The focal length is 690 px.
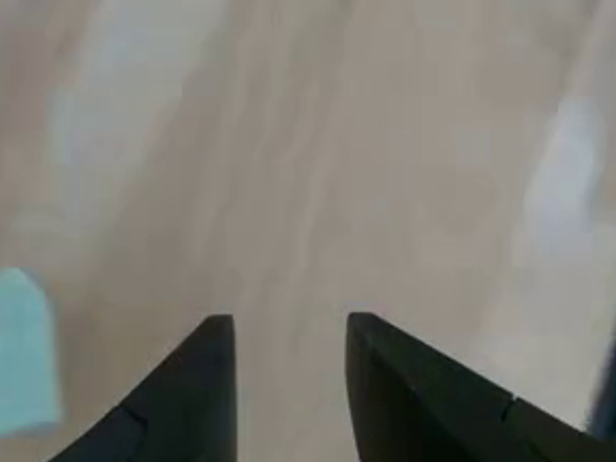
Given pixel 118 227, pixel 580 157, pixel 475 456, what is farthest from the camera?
pixel 580 157

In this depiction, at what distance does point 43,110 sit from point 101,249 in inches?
1.14

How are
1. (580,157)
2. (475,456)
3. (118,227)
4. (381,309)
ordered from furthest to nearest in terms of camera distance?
1. (580,157)
2. (381,309)
3. (118,227)
4. (475,456)

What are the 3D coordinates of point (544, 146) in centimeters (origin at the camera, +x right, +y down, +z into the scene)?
(5.9, -2.2, 18.3)

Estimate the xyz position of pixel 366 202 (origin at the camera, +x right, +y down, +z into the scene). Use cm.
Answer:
(1.3, -0.7, 16.0)

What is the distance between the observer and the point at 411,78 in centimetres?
16.5

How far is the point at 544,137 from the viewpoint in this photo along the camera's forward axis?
0.183m

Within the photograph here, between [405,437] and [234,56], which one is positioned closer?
[405,437]

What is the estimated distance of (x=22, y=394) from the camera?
120mm

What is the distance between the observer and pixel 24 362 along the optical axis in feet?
0.396

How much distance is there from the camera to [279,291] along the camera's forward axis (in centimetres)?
15.0

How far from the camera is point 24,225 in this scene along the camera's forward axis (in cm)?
12.6

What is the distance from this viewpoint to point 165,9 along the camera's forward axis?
13.7cm

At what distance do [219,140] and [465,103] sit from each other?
64 mm

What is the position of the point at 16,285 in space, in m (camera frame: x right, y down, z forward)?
(-0.054, 0.010, 0.123)

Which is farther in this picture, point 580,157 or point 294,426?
point 580,157

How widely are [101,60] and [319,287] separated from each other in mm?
67

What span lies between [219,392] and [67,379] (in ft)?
0.210

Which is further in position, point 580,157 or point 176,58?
point 580,157

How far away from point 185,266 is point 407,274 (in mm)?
54

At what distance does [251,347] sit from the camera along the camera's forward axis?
147 millimetres

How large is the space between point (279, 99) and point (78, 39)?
0.144 ft

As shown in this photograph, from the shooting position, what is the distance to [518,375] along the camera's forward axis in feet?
0.591
